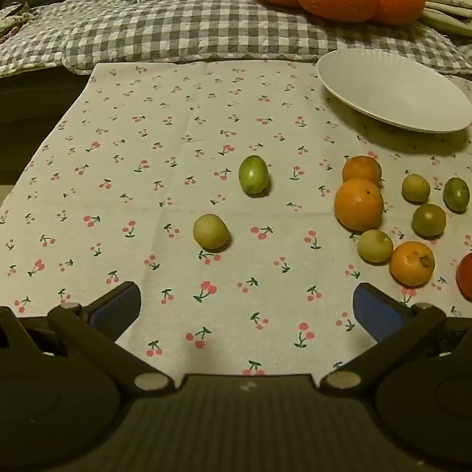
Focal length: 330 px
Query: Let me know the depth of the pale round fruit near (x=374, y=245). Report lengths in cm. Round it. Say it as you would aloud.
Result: Twenty-three centimetres.
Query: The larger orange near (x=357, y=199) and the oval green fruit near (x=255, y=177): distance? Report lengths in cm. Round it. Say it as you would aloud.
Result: Nine centimetres.
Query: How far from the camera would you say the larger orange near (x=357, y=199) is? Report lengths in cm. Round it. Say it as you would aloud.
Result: Twenty-four centimetres.
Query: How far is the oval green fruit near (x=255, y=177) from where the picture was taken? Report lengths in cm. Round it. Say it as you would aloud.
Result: Twenty-eight centimetres.
